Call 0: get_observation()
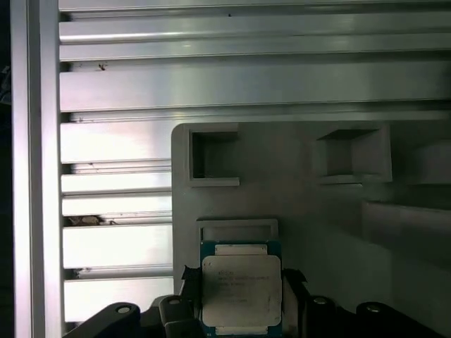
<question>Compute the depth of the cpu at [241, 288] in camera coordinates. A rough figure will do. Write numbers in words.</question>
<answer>Fifteen centimetres.</answer>
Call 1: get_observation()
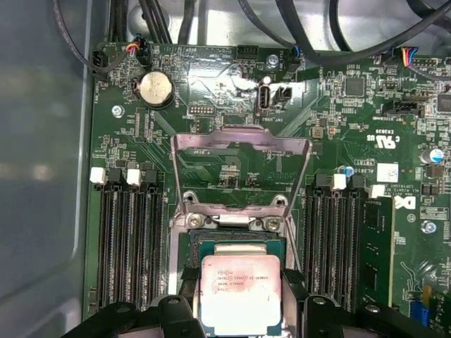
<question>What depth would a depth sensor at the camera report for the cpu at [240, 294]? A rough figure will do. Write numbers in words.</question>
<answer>Fifteen centimetres.</answer>
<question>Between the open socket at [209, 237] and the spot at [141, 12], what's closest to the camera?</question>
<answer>The open socket at [209, 237].</answer>
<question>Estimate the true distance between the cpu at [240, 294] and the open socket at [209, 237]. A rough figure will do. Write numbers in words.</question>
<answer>Three centimetres.</answer>
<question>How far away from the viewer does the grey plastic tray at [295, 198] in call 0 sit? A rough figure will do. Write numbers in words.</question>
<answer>Twenty-one centimetres.</answer>
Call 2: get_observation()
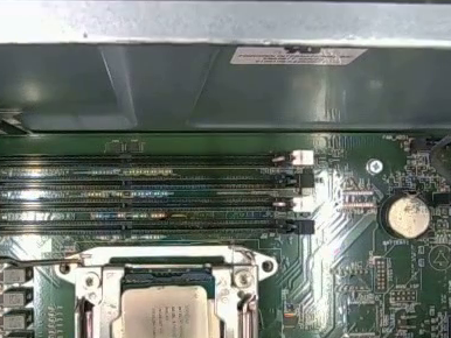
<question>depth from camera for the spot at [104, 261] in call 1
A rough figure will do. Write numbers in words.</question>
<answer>Seventeen centimetres.</answer>
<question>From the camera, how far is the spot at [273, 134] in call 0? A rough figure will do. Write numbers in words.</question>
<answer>Twenty-one centimetres.</answer>
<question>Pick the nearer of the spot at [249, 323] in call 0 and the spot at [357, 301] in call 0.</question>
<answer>The spot at [249, 323] in call 0.</answer>
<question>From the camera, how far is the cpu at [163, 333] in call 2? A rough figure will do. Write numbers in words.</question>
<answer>Twenty centimetres.</answer>
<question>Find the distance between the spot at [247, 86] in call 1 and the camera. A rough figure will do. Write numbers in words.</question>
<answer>Seventeen centimetres.</answer>
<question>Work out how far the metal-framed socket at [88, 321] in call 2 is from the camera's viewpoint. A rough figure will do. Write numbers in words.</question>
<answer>Twenty centimetres.</answer>
